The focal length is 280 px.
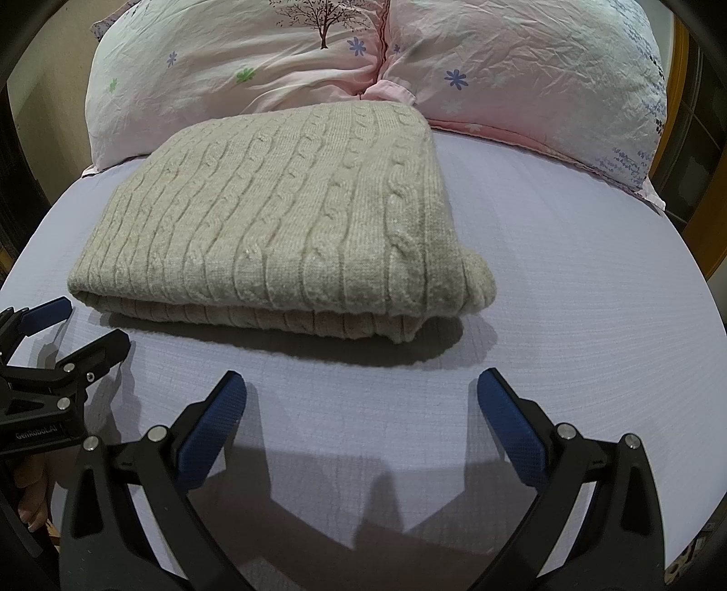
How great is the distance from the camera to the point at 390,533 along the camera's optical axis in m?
0.074

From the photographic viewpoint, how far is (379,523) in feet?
0.250

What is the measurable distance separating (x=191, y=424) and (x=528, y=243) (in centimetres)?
19.9

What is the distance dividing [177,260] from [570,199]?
1.025 ft

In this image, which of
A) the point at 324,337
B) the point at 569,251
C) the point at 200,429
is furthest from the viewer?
the point at 569,251

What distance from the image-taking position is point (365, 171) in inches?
4.37

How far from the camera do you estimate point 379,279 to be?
8.7cm

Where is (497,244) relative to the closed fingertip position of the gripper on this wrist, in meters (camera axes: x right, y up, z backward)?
(0.083, 0.069, -0.026)

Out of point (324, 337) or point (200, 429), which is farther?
point (324, 337)

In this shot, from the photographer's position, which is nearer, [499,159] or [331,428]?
[331,428]

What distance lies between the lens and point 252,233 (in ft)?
0.318

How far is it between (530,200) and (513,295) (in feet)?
0.384

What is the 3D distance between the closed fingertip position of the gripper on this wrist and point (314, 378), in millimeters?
28

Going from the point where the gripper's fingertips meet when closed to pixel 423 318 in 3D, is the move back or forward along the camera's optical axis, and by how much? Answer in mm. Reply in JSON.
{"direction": "back", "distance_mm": 28}

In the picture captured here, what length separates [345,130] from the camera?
5.56 inches

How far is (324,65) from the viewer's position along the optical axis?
23.1 cm

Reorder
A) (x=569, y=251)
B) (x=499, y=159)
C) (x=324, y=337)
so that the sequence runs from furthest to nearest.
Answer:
(x=499, y=159) > (x=569, y=251) > (x=324, y=337)

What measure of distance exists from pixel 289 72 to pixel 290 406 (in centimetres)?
32.7

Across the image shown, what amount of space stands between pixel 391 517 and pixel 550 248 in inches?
7.12

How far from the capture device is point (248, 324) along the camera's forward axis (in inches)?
4.50

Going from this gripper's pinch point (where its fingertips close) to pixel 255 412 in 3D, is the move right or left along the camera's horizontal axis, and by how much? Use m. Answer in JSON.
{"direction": "left", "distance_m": 0.045}

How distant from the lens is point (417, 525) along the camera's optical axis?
7.5 cm

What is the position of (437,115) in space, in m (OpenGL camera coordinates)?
(0.089, 0.211, -0.264)

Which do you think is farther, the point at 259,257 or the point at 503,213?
the point at 503,213

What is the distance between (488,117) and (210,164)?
0.294 metres

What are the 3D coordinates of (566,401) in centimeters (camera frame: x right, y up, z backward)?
(9.6, -4.8, -9.7)

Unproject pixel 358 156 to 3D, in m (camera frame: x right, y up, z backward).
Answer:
(-0.001, 0.068, -0.122)
